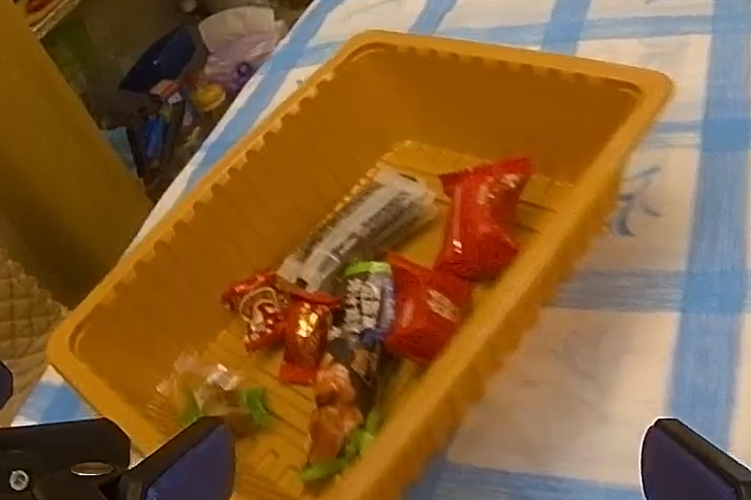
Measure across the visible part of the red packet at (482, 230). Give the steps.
True size ≈ 6.2 cm
Edge pixels: (480, 282), (486, 163)
Size in pixels = √((486 - 480)² + (282 - 163)²) = 119 px
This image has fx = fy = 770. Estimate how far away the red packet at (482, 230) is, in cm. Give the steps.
Distance from the camera = focal length · true size / size in pixels = 770 · 6.2 / 119 = 40.1 cm
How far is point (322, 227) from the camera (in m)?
0.419
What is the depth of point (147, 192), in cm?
103.5
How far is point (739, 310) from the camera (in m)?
0.322
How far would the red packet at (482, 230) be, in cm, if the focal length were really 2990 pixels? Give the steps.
Distance from the camera = focal length · true size / size in pixels = 2990 · 6.2 / 119 = 155.8 cm
